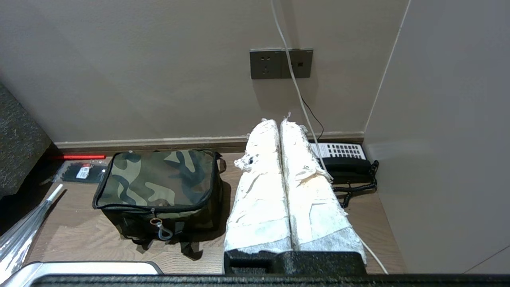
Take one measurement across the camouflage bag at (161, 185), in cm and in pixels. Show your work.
True size ≈ 27.2 cm
Edge pixels: (149, 241), (170, 151)
Size in pixels = √((170 − 149)² + (241 − 151)²) = 92 px
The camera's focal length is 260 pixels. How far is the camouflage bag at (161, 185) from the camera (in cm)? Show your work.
Depth = focal length × true size ÷ size in pixels = 260 × 27.2 ÷ 92 = 76.9 cm
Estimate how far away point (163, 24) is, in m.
0.660
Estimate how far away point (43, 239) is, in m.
0.795
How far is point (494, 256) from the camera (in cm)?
42.0
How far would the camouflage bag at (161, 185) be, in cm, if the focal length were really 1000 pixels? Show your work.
Depth = focal length × true size ÷ size in pixels = 1000 × 27.2 ÷ 92 = 295.7 cm
